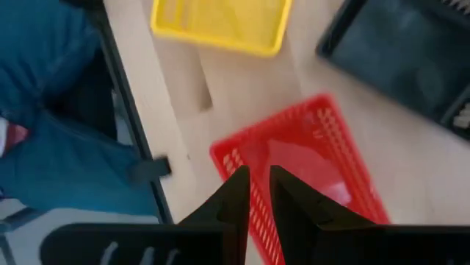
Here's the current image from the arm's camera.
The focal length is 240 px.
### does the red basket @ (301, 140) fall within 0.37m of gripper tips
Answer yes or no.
Yes

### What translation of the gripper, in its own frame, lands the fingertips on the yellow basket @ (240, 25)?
Left by 0.006m; up by 0.075m; forward by 0.172m

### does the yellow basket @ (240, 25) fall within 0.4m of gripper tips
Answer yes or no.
Yes

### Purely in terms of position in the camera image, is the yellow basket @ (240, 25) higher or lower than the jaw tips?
Higher

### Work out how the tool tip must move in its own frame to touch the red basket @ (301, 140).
Right by 0.058m; down by 0.038m; forward by 0.133m

